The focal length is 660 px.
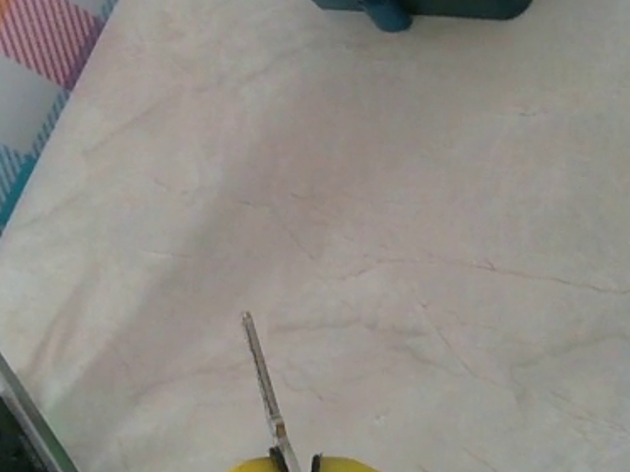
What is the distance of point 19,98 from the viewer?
28.07 inches

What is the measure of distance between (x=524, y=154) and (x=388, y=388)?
0.133m

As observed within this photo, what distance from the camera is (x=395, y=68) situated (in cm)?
40.1

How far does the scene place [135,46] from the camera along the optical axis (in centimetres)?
62.7

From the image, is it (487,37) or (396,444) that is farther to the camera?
(487,37)

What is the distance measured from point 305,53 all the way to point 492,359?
25.7 cm

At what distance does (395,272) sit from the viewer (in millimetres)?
352

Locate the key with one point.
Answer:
(263, 385)

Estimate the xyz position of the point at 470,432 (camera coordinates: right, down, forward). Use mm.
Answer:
(70, 88, 297)

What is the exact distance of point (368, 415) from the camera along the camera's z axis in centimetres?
33.3

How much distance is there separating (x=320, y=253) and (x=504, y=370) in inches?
5.23

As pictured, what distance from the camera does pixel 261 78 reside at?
0.484 metres

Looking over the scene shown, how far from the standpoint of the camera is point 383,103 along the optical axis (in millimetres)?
398

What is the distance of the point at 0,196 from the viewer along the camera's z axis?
28.87 inches

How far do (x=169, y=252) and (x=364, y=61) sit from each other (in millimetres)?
196

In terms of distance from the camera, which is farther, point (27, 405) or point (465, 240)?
point (27, 405)

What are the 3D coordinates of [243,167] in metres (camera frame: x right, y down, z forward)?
(-0.050, -0.047, 0.462)

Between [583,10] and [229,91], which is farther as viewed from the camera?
[229,91]
